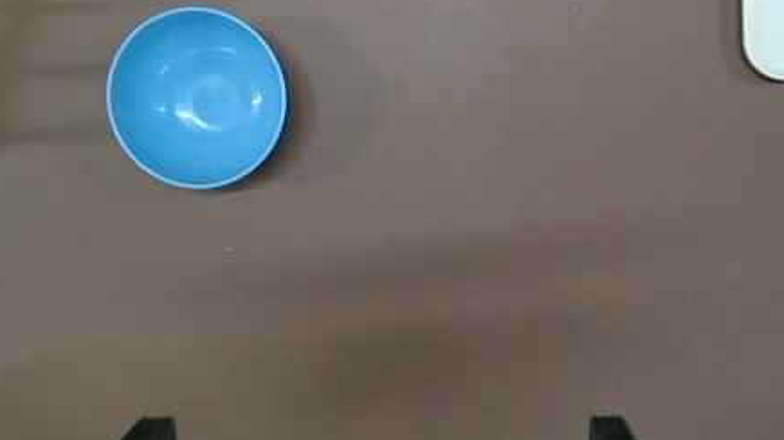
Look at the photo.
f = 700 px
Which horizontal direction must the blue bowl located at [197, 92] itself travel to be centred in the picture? right
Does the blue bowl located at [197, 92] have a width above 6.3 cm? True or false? true
